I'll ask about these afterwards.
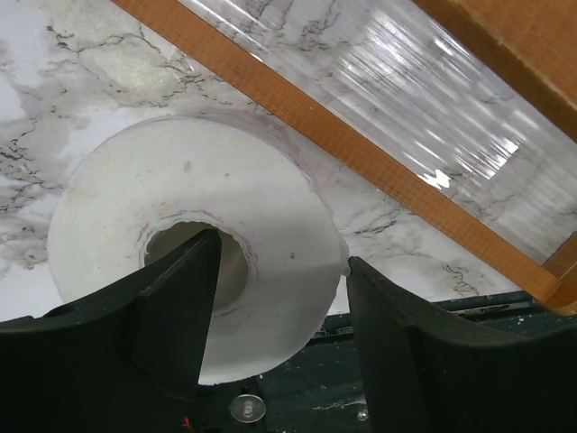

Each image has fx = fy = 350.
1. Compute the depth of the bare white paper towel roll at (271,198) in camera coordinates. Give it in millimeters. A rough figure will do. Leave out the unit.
126
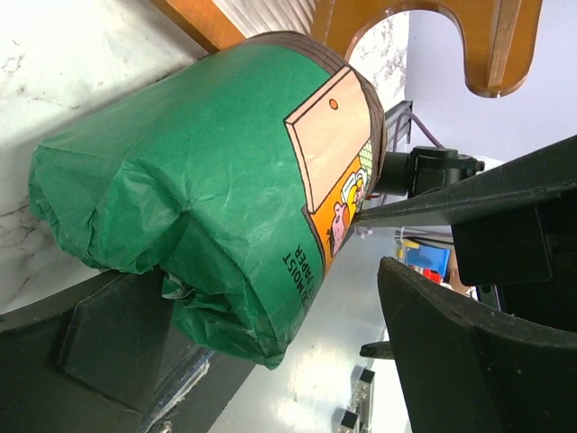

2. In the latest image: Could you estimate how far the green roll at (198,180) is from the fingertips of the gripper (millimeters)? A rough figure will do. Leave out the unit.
61
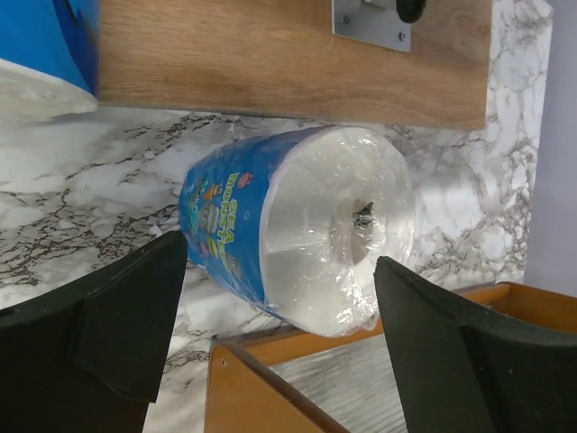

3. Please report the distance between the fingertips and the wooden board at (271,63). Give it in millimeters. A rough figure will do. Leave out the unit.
158
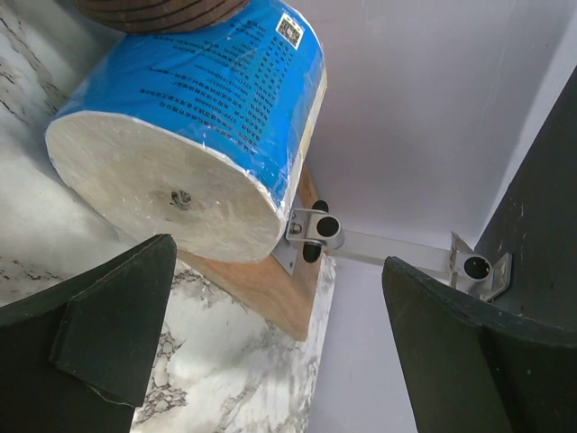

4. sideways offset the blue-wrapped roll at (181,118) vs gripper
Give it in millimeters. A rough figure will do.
left: 31
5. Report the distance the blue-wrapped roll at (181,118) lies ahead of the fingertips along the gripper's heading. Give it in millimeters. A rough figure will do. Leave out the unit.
22
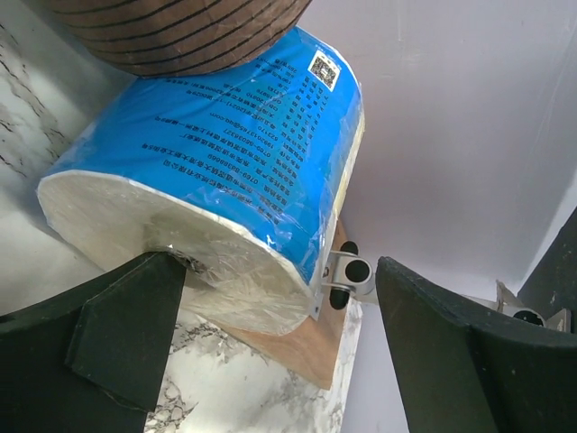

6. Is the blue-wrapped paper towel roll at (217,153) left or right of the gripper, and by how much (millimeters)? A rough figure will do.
left: 15
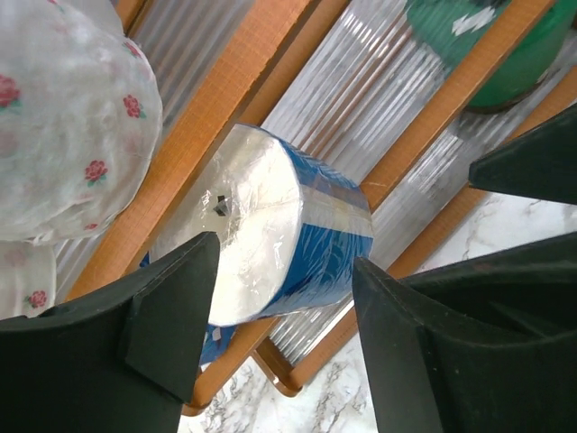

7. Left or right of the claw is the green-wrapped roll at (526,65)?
right
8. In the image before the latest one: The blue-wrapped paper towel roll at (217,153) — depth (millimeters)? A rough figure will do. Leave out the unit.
102
